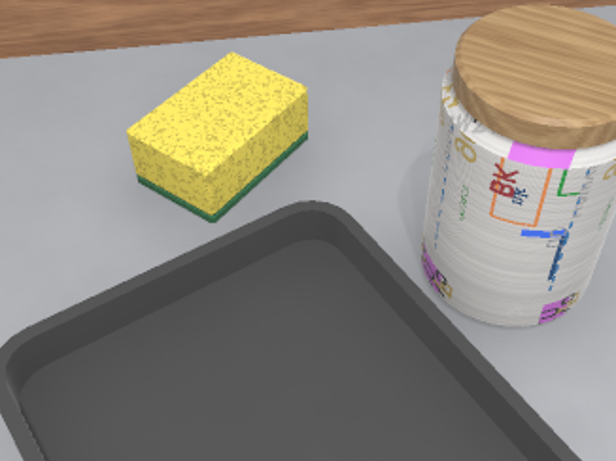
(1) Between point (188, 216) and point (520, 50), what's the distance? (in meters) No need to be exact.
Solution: around 0.20 m
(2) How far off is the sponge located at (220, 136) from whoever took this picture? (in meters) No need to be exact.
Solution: around 0.44 m
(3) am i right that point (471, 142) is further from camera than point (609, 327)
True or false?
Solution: false
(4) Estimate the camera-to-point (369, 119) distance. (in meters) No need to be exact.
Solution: around 0.51 m
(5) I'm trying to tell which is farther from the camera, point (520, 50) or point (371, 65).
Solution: point (371, 65)
